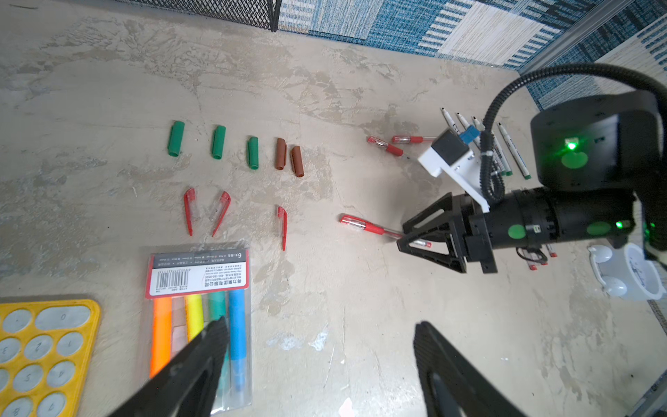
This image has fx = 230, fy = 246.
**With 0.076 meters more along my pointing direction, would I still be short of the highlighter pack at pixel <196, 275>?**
Yes.

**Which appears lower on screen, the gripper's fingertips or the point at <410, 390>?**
The point at <410, 390> is lower in the picture.

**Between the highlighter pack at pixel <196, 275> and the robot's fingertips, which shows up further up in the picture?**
In the picture, the highlighter pack at pixel <196, 275> appears further up.

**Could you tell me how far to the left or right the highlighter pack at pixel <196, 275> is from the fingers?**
0.123 meters left to line up with the highlighter pack at pixel <196, 275>.

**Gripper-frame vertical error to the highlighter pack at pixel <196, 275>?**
The gripper's vertical error to the highlighter pack at pixel <196, 275>, expressed in its own frame, is 0.075 meters down.

